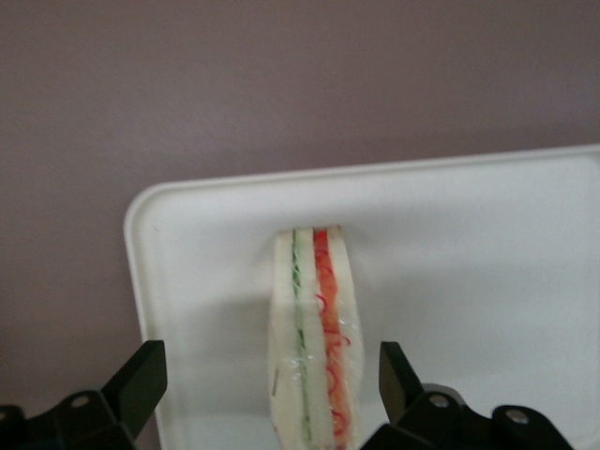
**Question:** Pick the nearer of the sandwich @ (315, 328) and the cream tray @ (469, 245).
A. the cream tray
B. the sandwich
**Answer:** B.

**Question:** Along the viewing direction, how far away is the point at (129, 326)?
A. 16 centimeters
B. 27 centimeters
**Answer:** B.

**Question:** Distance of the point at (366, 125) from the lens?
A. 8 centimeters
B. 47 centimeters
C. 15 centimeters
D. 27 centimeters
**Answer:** D.

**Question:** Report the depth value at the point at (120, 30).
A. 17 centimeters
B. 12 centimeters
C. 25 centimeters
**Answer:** C.

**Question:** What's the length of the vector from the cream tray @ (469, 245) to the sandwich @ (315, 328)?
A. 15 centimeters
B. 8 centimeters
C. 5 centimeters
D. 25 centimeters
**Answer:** A.

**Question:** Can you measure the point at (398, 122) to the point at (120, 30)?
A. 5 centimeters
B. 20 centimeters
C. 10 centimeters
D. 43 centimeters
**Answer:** B.

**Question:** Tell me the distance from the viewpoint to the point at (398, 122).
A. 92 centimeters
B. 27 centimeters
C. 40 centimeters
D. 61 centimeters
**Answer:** B.

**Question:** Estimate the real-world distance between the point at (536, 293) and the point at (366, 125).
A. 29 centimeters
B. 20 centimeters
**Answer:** B.

